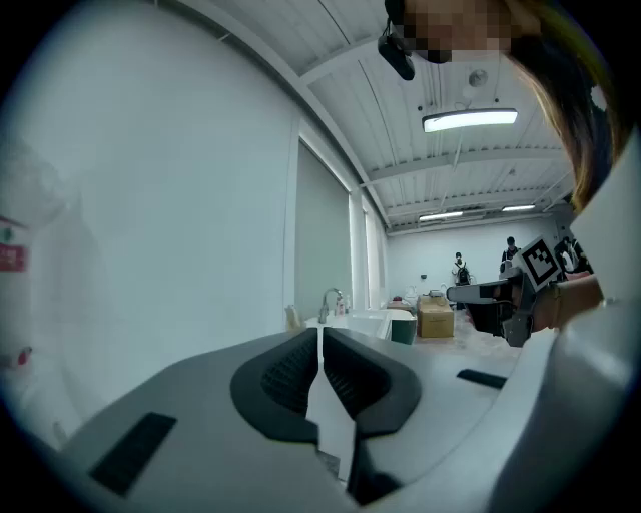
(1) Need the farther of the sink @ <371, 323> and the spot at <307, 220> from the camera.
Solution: the spot at <307, 220>
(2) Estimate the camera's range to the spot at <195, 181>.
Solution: about 47 cm
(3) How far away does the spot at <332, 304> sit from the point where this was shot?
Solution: about 176 cm
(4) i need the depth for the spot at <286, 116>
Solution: about 99 cm
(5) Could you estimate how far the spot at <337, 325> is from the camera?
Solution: about 111 cm
